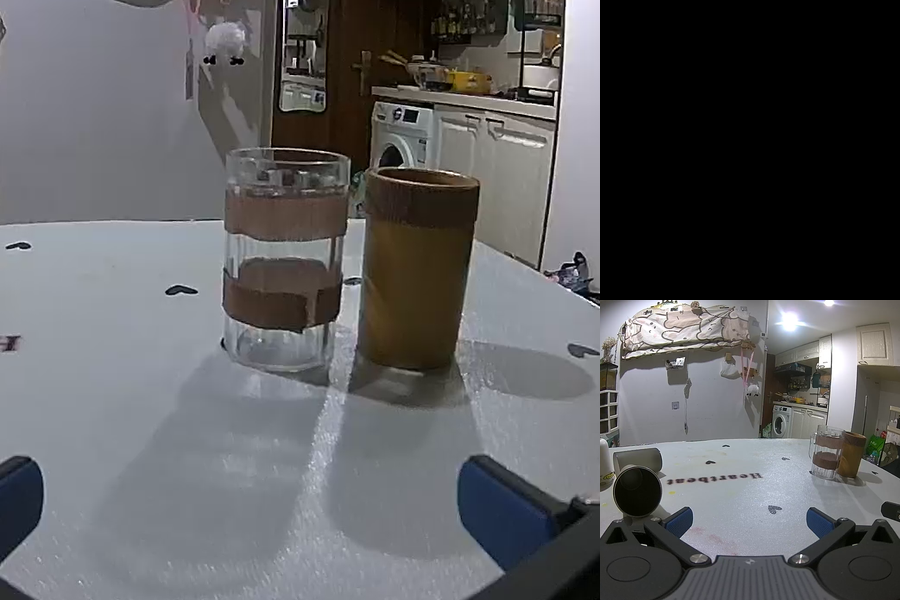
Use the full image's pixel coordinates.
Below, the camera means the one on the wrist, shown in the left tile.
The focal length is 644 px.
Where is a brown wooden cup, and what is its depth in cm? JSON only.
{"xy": [417, 269], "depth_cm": 38.3}
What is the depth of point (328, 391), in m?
0.37
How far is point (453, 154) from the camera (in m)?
2.56
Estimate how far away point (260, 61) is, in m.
1.29
